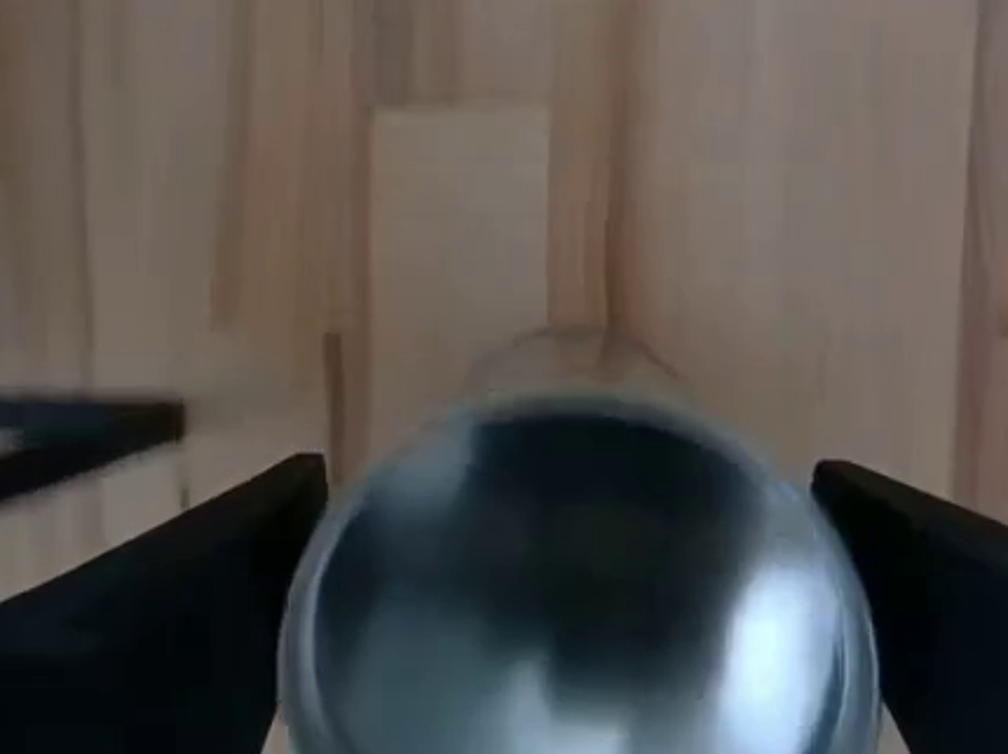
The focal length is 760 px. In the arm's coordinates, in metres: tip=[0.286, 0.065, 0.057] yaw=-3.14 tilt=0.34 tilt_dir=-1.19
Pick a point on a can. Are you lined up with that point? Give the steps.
Can: at (577, 584)
Spot straight below the gripper: (588, 499)
Error right in the image: about 0.000 m
Error up in the image: about -0.005 m
Image right, in the arm's axes = (cos(yaw), sin(yaw)) = (cos(-3.14), sin(-3.14)) = (-1.000, -0.002)
Image up, in the arm's axes = (-sin(yaw), cos(yaw)) = (0.002, -1.000)
Move = error right * image right + error up * image up = 0.000 * (-1.000, -0.002) + (-0.005) * (0.002, -1.000) = (0.000, 0.005) m
Goal = tip + move = (0.286, 0.065) + (0.000, 0.005) = (0.286, 0.070) m
Length of the move = sqrt(0.000^2 + 0.005^2) = 0.005 m
Lined up (within 0.02 m)? 0.005 < 0.02, so yes
